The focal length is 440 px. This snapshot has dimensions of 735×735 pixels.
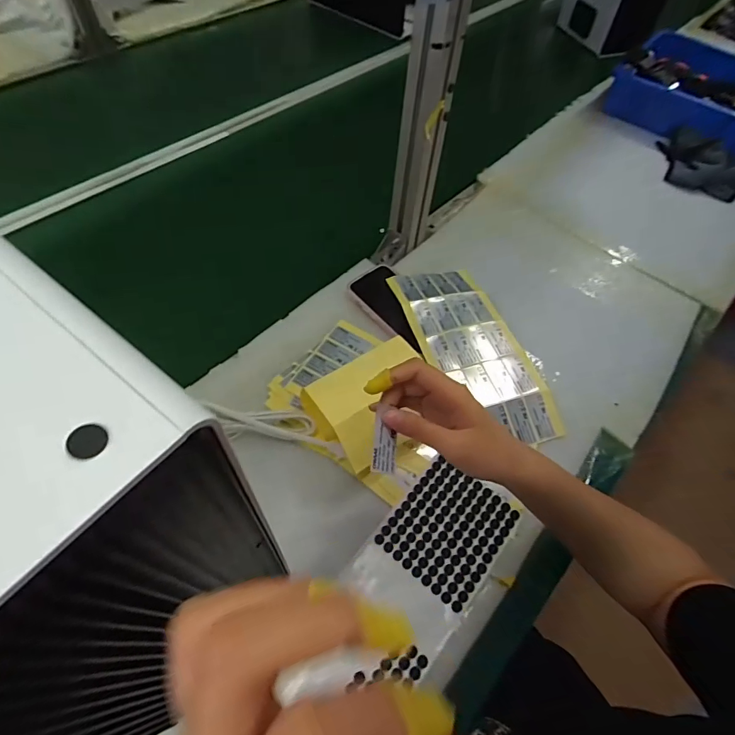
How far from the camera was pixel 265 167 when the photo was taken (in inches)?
34.74

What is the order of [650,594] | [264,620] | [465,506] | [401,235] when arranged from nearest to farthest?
[264,620], [650,594], [465,506], [401,235]

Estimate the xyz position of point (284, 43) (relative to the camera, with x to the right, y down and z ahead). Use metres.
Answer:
(-0.252, -0.986, 1.340)

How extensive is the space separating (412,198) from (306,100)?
417mm

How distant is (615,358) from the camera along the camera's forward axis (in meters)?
0.73

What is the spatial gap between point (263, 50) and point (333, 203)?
88.4cm

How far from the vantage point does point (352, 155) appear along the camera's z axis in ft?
2.72

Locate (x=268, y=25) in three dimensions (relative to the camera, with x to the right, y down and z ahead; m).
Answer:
(-0.295, -1.017, 1.308)

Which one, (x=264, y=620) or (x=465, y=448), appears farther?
(x=465, y=448)

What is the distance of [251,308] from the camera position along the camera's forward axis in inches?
25.66

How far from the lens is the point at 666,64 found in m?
1.03

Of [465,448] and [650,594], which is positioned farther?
[650,594]

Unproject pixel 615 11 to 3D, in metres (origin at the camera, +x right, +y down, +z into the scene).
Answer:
(0.583, -0.837, 1.035)

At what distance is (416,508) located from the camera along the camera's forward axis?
453 mm

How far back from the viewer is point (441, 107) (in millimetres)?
496

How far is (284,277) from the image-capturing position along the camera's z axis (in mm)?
644

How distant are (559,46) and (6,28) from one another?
4.575ft

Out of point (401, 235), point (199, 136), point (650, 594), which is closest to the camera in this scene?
point (650, 594)

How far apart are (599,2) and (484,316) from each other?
1.04 metres

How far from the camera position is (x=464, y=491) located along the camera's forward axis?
0.46 m

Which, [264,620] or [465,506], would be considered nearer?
[264,620]

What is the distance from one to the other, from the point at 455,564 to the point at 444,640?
65 mm

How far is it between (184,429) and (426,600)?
0.37 metres
